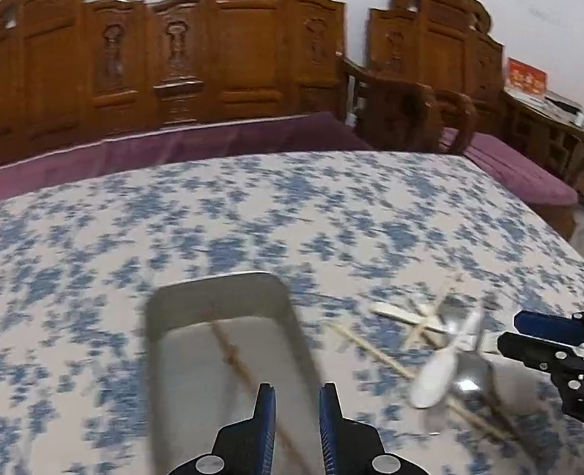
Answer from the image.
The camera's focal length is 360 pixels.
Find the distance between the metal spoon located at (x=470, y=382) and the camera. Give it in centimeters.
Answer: approx. 28.7 centimeters
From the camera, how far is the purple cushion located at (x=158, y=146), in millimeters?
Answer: approx. 993 millimeters
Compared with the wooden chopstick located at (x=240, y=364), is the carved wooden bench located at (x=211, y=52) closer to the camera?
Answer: no
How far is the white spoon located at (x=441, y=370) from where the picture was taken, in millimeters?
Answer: approx. 277 millimeters
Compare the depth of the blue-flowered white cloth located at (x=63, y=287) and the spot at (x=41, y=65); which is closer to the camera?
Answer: the blue-flowered white cloth located at (x=63, y=287)
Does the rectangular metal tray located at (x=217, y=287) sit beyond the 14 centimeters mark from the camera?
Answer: yes
